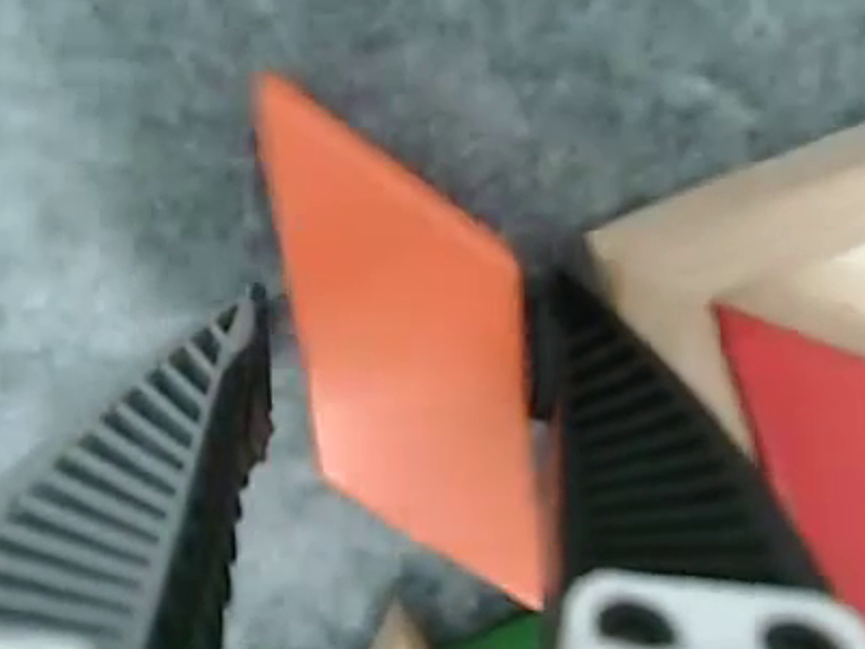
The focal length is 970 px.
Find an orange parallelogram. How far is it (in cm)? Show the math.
Pixel: (406, 292)
Edge pixels: (304, 359), (522, 318)
Apparent size = sqrt((522 - 304)^2 + (359 - 318)^2) = 222 px
Physical size: about 2.6 cm
Depth = focal length * physical size / apparent size = 970 * 2.6 / 222 = 11.4 cm
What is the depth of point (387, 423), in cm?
11.9
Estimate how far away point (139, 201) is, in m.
0.11
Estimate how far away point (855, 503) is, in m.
0.12
